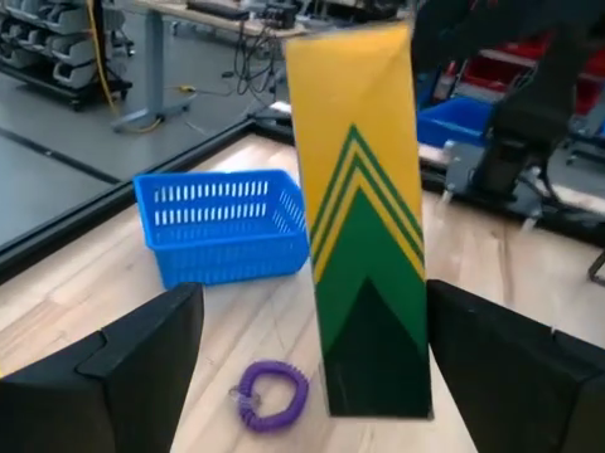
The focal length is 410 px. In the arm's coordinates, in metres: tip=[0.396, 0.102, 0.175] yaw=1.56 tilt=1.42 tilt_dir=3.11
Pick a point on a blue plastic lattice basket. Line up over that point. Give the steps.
Blue plastic lattice basket: at (223, 227)
Where the gripper would land: (317, 301)
Error right in the image ~ -0.050 m
Error up in the image ~ 0.288 m
Image right, in the arm's axes = (cos(yaw), sin(yaw)) = (cos(1.56), sin(1.56)) = (0.011, 1.000)
Image up, in the arm's axes = (-sin(yaw), cos(yaw)) = (-1.000, 0.011)
Move = error right * image right + error up * image up = -0.050 * (0.011, 1.000) + 0.288 * (-1.000, 0.011) = (-0.289, -0.047) m
Goal = tip + move = (0.396, 0.102) + (-0.289, -0.047) = (0.107, 0.055) m
Distance to move = sqrt((-0.289)**2 + (-0.047)**2) = 0.293 m
Already lined up (within 0.02 m)? 0.293 >= 0.02, so no
